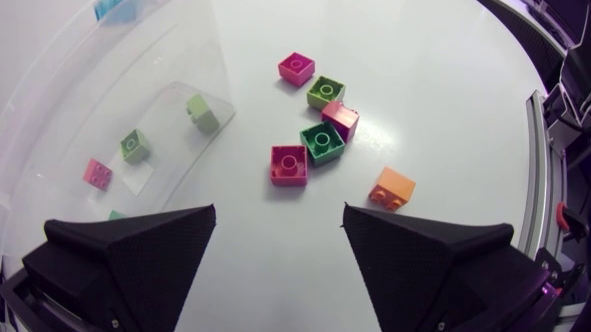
I need to know which is nearer the camera, the red brick located at 288,165 or the orange brick located at 392,188. Answer: The orange brick
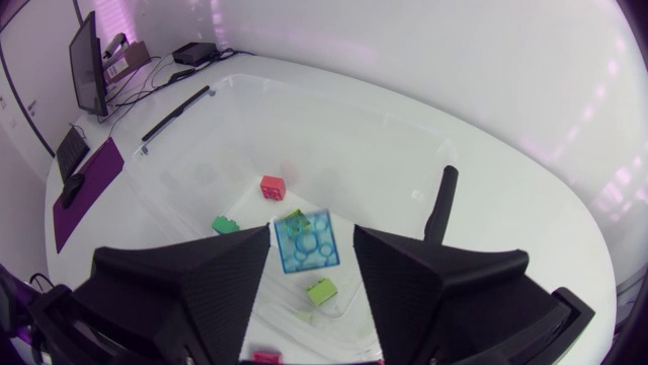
I need to know which is nearer the camera, the container located at 253,96 or the red brick located at 271,186. Answer: The container
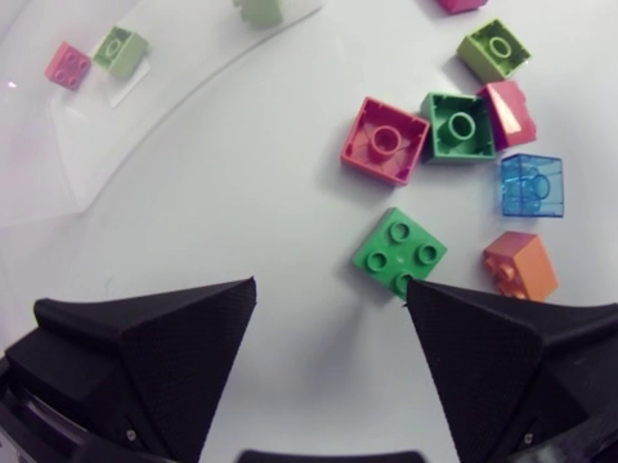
I need to know which is nearer the camera, the surface at 438,336 or the green duplo brick located at 399,252. Answer: The surface at 438,336
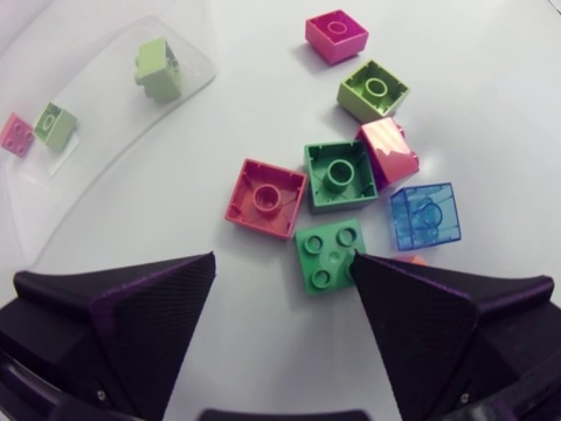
I need to know which is nearer the camera, the container located at 97,107 or the pink brick located at 268,198. Answer: The pink brick
